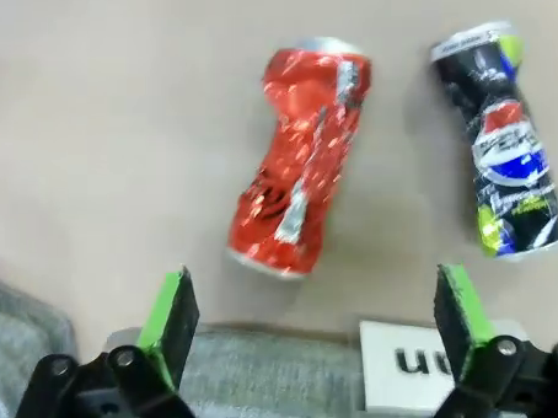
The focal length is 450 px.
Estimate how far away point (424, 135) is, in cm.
27.2
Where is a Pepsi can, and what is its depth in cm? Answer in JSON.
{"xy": [500, 155], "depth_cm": 23.1}
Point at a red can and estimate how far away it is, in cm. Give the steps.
Pixel: (300, 175)
Edge pixels: (261, 270), (329, 38)
Size in pixels = √((329 - 261)² + (270 - 38)²) = 242 px
True size ≈ 12.5 cm
Distance = focal length · true size / size in pixels = 450 · 12.5 / 242 = 23.2 cm
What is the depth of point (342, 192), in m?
0.273
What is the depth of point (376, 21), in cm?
26.9
